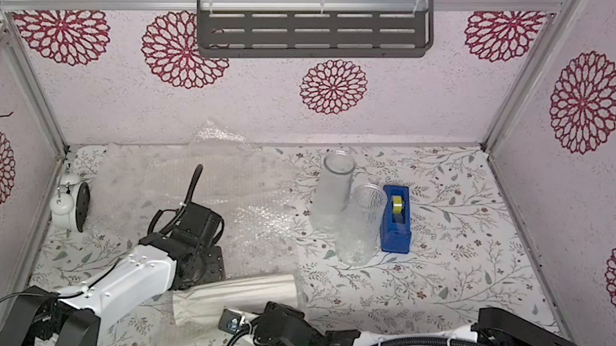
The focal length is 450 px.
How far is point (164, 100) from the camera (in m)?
1.161
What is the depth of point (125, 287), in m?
0.549
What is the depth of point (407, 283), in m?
0.981
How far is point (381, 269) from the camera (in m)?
1.002
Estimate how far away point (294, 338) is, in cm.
63.3
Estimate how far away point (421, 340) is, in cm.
53.8
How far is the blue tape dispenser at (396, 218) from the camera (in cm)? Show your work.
Endpoints: (396, 185), (396, 251)
True span: about 15.5 cm
Span in the image = 251 - 185 = 66 px
Distance = focal length * true span / span in the image = 450 * 15.5 / 66 = 105.7 cm
